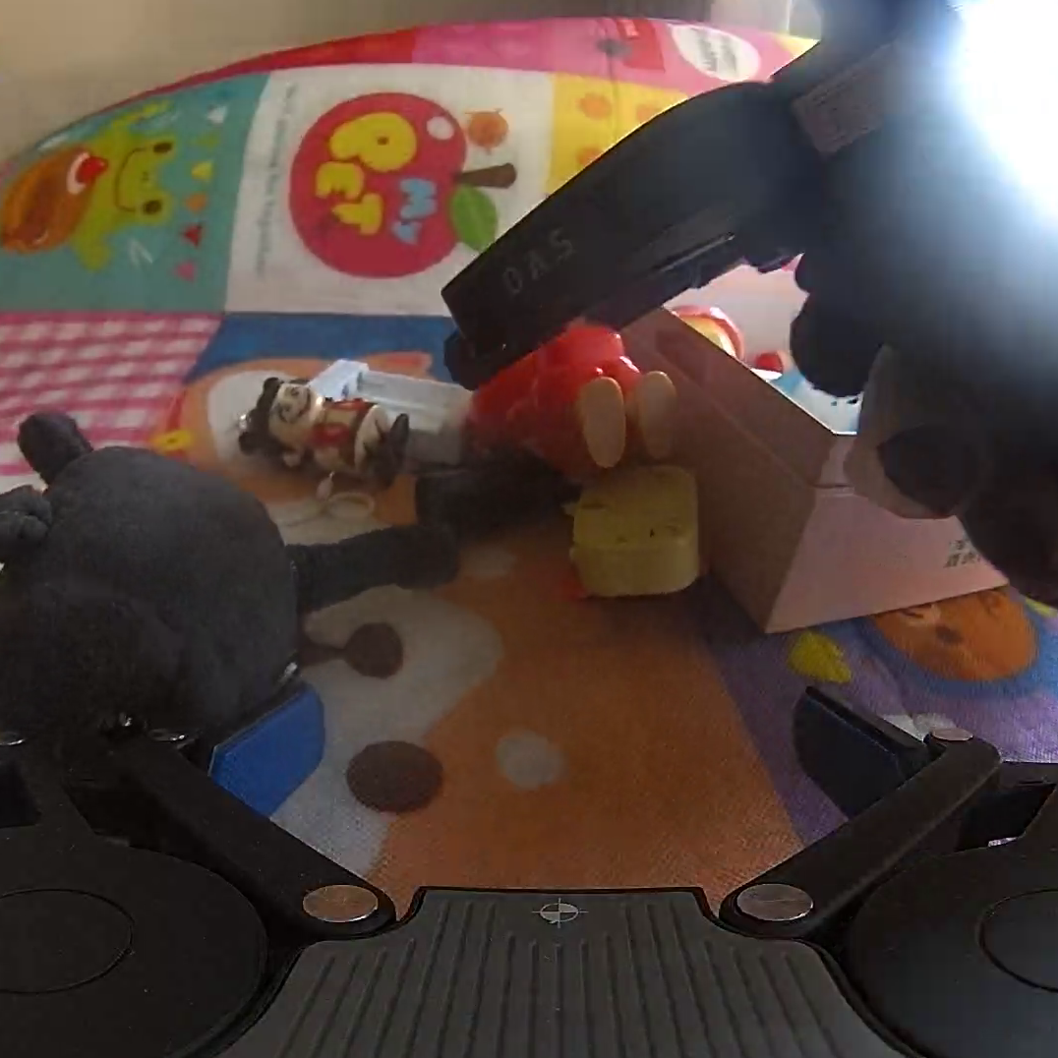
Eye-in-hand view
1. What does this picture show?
It shows a gripper's view of assorted toys and an open box on a colourful cartoon-print mat.
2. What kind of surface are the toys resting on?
They are on a colourful mat or blanket printed with cartoon pictures and patterns.
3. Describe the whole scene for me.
A gripper with blue pads on its fingers faces a group of toys on a brightly patterned mat. A dark stuffed toy lies on the left, with a small figurine, a red toy and a yellow block-like object near the middle. On the right is an open pink box, and a large dark object with a bright light behind it fills the upper right.
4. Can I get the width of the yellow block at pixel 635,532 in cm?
Probably around 4 cm.
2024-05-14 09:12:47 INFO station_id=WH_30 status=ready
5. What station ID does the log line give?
WH_30
